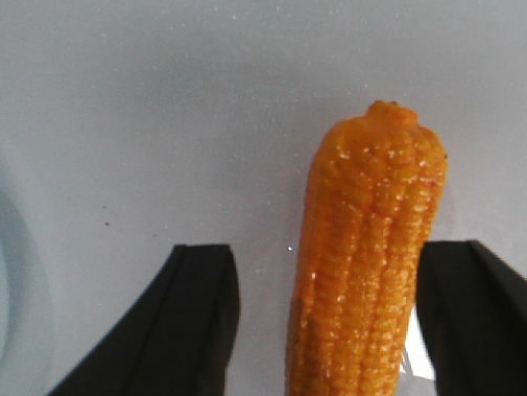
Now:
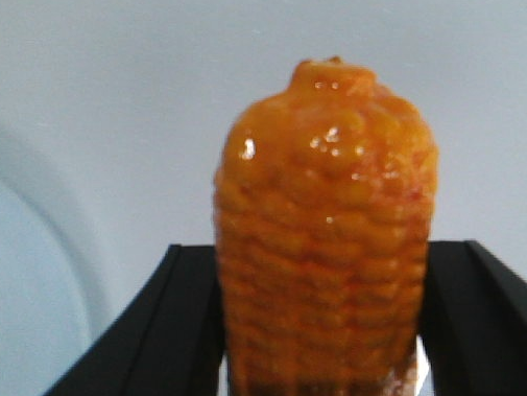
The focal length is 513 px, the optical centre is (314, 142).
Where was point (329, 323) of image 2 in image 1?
moved
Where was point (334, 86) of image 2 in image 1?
moved
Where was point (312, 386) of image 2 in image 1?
moved
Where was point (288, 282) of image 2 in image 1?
moved
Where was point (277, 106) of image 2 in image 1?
moved
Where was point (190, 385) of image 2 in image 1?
on the gripper
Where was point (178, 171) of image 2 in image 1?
[63, 71]
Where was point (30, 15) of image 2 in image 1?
out of view
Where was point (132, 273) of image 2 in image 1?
[37, 189]
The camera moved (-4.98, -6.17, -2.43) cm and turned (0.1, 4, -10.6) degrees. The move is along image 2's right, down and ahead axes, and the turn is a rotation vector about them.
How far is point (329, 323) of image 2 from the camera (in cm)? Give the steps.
Same point in image 1: it moved, so can't triangulate
Estimated depth ~ 8.9 cm
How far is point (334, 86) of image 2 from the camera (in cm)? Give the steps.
Same point in image 1: it moved, so can't triangulate
Estimated depth ~ 9.2 cm
